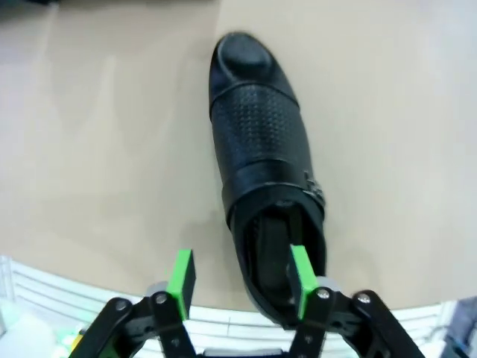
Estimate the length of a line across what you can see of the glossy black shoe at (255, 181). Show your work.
Real size ≈ 7.5 cm
Endpoints: (222, 191), (310, 167)
Apparent size = sqrt((310 - 222)^2 + (191 - 167)^2) = 91 px
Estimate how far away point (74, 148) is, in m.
0.262
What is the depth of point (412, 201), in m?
0.281
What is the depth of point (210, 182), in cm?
27.1
